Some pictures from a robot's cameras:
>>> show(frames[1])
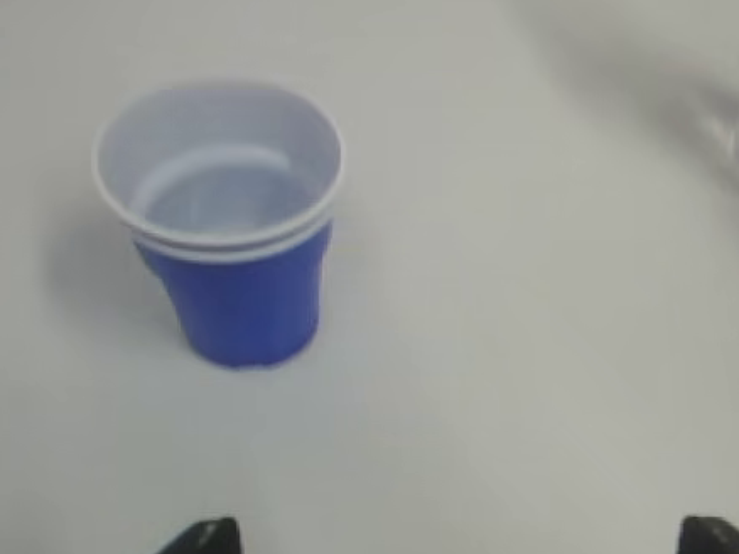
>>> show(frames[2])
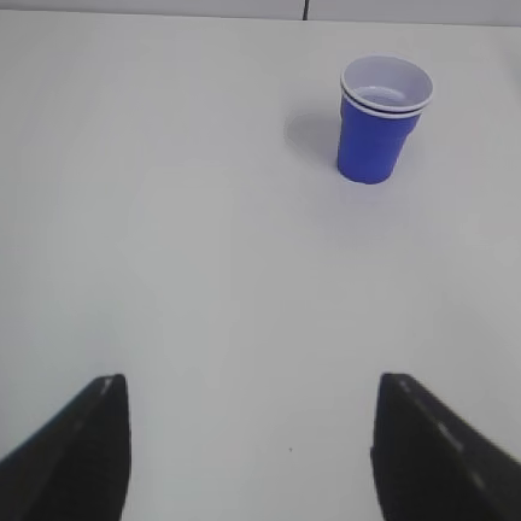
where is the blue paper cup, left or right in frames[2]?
right
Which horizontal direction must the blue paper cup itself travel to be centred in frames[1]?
right
